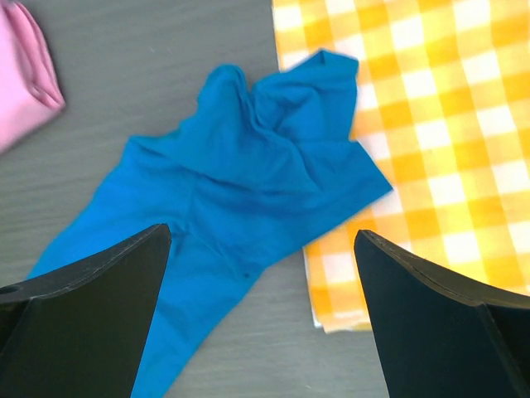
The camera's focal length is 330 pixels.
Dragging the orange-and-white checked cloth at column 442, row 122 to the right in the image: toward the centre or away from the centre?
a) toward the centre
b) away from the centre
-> b)
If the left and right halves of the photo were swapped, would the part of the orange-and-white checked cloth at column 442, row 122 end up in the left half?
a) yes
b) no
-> a)
